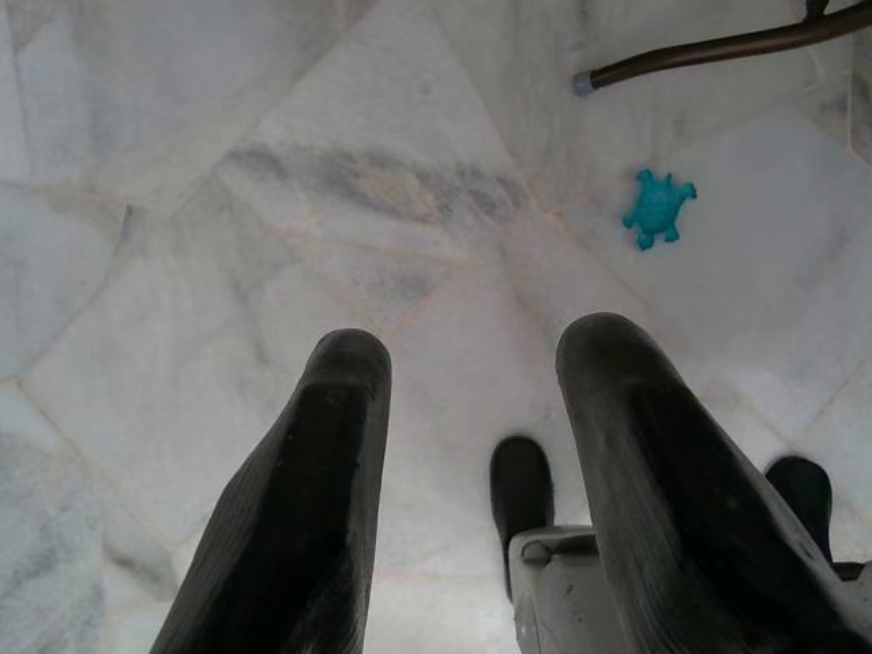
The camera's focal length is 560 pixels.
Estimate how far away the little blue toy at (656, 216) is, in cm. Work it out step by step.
Actual size ≈ 9.1 cm
Edge pixels: (647, 248), (670, 173)
Apparent size = √((670 − 647)² + (248 − 173)²) = 78 px
Distance = focal length × actual size ÷ apparent size = 560 × 9.1 ÷ 78 = 65.3 cm
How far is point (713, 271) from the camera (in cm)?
63.6
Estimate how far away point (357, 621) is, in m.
0.067
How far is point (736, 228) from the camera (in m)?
0.638
